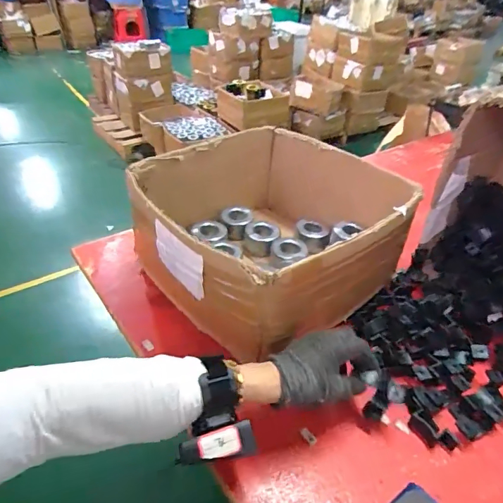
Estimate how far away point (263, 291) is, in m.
0.55
